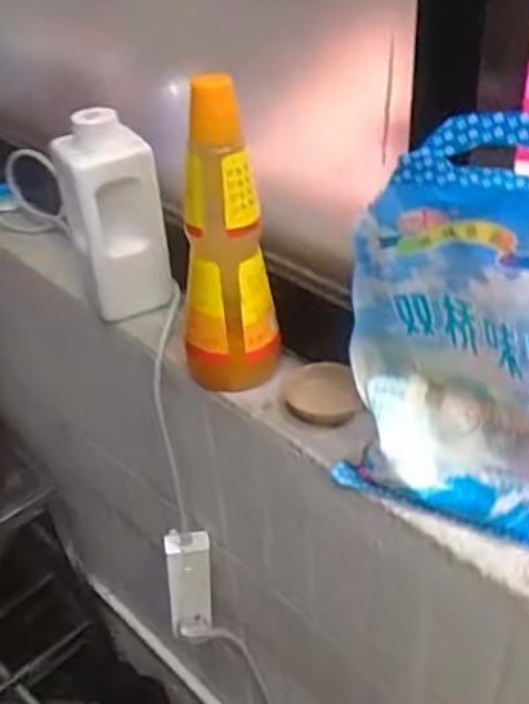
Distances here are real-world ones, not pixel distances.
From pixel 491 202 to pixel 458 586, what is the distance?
0.933 ft

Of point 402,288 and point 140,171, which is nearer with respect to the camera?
point 402,288

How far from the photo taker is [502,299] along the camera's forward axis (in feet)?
1.59

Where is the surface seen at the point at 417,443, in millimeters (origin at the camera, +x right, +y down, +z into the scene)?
(118, 70, 582)

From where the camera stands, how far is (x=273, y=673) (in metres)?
0.99

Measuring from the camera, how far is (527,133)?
16.46 inches

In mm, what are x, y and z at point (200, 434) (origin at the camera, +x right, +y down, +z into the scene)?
(-67, 85, 786)

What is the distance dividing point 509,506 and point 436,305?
0.16 meters

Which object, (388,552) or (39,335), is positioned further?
(39,335)

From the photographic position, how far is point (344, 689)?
0.87 m

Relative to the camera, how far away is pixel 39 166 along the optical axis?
3.315 feet

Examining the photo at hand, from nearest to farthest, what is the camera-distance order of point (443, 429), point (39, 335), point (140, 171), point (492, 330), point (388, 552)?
point (492, 330)
point (443, 429)
point (388, 552)
point (140, 171)
point (39, 335)

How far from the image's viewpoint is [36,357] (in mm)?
1105

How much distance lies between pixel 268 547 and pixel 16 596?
1280mm

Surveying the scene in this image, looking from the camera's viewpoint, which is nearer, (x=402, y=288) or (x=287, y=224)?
(x=402, y=288)

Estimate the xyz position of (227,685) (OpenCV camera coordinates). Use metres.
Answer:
(-0.065, 0.583, 1.306)

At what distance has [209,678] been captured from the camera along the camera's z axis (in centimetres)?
132.4

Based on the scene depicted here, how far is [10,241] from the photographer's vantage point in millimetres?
1071

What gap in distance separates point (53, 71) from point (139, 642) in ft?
3.19

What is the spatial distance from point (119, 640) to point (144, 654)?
61 mm

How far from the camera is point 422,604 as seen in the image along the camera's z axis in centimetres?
63.0

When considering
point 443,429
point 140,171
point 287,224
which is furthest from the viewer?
point 287,224

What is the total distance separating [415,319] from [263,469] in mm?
246
